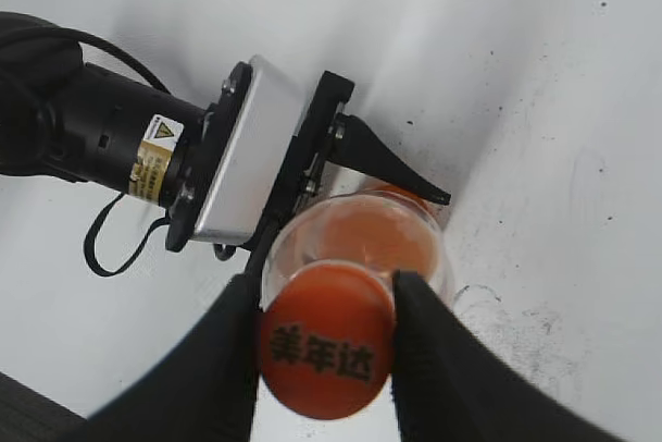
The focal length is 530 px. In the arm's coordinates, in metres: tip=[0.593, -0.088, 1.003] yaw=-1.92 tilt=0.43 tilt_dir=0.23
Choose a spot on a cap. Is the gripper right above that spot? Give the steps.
Cap: pixel (326, 342)
Spot straight below the gripper: (327, 317)
Gap right in the image ≈ 0.004 m
Gap up in the image ≈ 0.000 m
Image right, in the arm's axes = (cos(yaw), sin(yaw)) = (cos(-1.92), sin(-1.92)) = (-0.342, -0.940)
Image up, in the arm's axes = (-sin(yaw), cos(yaw)) = (0.940, -0.342)
Move = gap right × image right + gap up × image up = 0.004 × (-0.342, -0.940) + 0.000 × (0.940, -0.342) = (-0.001, -0.004) m
Goal = tip + move = (0.593, -0.088) + (-0.001, -0.004) = (0.592, -0.092) m
Length of the move = √((-0.001)² + (-0.004)²) = 0.004 m
Lined up (within 0.02 m)? 0.004 < 0.02, so yes
